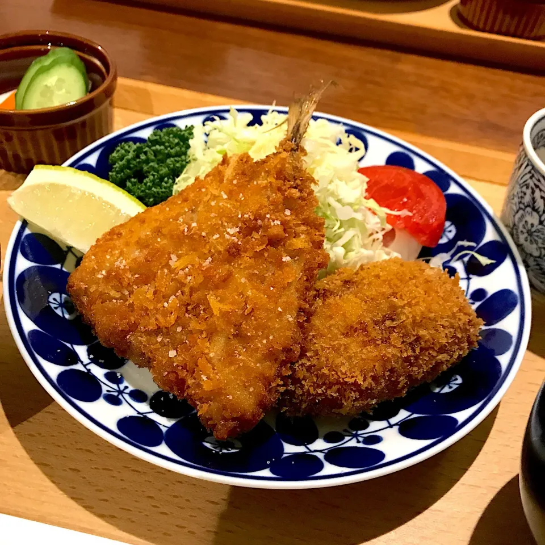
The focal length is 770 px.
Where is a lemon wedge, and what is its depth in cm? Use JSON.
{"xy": [72, 204], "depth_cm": 34.7}
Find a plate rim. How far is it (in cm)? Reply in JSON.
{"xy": [273, 481], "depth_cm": 28.0}
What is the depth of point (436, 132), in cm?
45.5
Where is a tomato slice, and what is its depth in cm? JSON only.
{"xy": [409, 200], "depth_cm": 37.8}
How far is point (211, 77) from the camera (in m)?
0.477
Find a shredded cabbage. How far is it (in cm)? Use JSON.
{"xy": [321, 163], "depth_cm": 37.8}
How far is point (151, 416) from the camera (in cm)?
30.5
